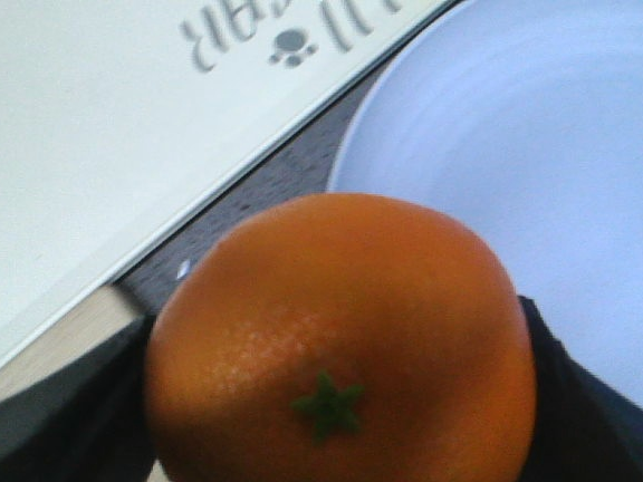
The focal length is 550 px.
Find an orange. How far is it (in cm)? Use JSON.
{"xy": [341, 382], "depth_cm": 7.7}
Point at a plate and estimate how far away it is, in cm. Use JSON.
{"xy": [539, 122], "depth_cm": 22.9}
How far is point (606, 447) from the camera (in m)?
0.077
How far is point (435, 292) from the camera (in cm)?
8.4
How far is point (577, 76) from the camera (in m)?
0.235
